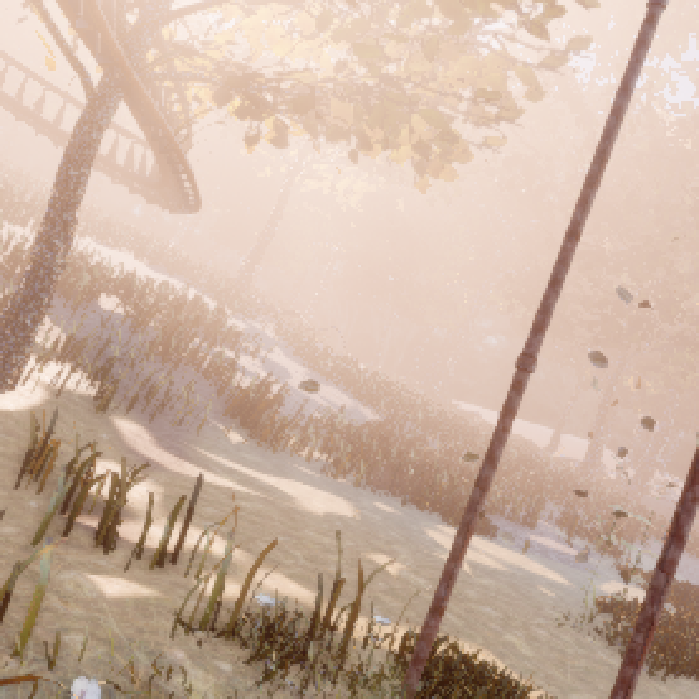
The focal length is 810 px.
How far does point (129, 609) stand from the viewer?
844 centimetres

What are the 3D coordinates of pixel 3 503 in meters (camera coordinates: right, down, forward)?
(-4.46, 1.99, 10.68)

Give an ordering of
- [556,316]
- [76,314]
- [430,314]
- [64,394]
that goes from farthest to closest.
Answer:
[430,314]
[556,316]
[76,314]
[64,394]

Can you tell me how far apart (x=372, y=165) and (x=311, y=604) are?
138ft

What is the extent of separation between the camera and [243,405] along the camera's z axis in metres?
23.1

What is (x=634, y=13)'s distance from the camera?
57.5 metres

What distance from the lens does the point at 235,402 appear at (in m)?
22.8

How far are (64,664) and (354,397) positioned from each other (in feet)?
106

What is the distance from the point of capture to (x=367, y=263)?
59.4 meters

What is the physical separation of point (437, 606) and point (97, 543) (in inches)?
182

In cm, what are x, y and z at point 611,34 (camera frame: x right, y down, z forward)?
(1978, -2364, 5965)

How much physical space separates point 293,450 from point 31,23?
203 ft

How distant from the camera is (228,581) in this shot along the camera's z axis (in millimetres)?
10713

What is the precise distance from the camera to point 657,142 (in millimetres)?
56174

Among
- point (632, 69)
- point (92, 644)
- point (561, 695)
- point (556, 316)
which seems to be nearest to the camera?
point (92, 644)

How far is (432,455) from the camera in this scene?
3566cm

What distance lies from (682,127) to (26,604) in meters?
56.9

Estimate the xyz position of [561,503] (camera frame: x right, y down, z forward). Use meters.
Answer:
(11.05, 7.94, 41.34)

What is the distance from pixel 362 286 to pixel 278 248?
18220mm

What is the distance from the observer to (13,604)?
301 inches

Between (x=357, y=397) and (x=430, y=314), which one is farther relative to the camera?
(x=430, y=314)

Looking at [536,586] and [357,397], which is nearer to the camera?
[536,586]

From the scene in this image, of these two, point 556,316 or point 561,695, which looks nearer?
point 561,695
